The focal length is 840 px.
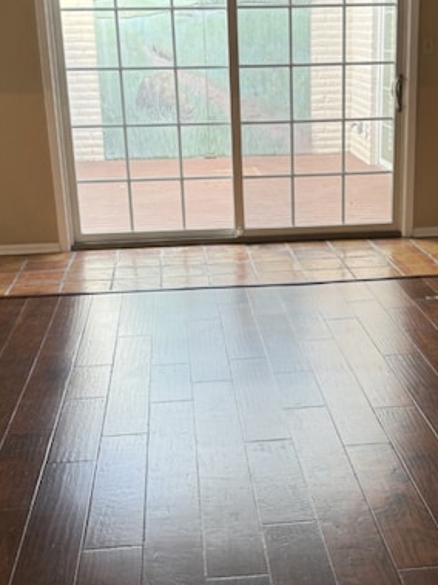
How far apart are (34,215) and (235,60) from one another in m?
1.76

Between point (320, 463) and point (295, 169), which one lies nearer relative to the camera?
point (320, 463)

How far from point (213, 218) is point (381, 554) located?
403 cm

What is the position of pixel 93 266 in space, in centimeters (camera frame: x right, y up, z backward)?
(-83, 17, -567)

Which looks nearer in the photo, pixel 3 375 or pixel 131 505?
pixel 131 505

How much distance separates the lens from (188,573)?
2394mm

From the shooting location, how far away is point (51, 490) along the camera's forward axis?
2890 millimetres

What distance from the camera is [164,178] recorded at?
6064mm

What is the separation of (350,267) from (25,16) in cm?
269

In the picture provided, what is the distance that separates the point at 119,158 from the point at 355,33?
187 cm

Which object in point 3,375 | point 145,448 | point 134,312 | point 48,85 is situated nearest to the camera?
point 145,448

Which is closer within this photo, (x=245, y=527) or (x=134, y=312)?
(x=245, y=527)

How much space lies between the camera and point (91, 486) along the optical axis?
2.89m

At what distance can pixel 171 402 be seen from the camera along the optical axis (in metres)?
3.53

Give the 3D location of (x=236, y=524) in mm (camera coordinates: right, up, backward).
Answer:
(57, -725, -2624)

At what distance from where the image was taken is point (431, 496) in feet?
8.91

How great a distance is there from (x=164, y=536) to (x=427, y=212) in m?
4.13

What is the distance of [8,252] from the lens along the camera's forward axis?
19.8ft

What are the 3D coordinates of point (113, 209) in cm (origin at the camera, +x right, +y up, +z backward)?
(-76, 60, -614)

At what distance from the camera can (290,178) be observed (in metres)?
6.09

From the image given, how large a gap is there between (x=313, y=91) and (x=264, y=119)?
0.40m

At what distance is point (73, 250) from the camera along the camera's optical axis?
6.09m

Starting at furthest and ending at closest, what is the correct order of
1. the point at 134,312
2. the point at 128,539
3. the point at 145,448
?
the point at 134,312
the point at 145,448
the point at 128,539
